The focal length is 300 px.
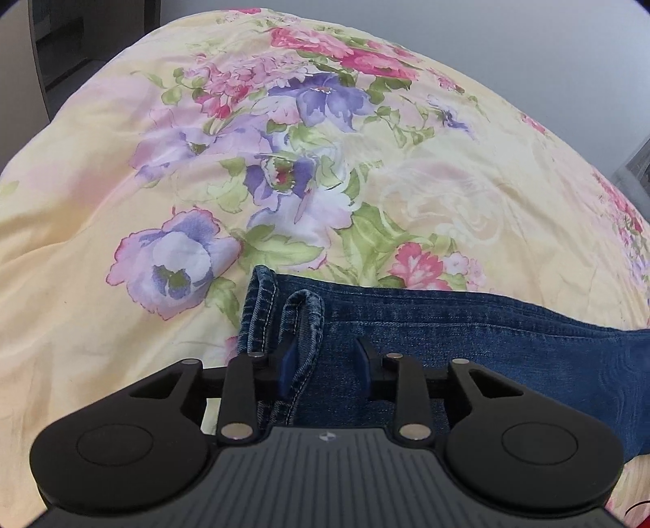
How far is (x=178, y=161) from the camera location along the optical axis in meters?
0.20

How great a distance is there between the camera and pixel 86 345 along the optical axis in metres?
0.12

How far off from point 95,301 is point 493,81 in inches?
66.81

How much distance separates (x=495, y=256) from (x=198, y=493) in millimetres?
288

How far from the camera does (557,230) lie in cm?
34.2

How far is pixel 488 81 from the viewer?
114.5 centimetres

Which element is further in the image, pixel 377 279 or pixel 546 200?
pixel 546 200

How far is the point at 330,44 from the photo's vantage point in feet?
1.31

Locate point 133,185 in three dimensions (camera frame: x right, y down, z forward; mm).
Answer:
(-138, -61, 179)

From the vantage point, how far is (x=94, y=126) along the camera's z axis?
17.7cm

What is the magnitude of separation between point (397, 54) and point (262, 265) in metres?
0.55

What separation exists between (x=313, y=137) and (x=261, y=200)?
9.1cm

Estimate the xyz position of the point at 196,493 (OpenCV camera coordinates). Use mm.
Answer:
(-23, 40, 40)

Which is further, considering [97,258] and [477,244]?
[477,244]

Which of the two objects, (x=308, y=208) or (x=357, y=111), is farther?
(x=357, y=111)

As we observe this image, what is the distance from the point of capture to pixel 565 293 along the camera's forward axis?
290mm

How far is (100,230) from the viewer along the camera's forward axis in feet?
0.49
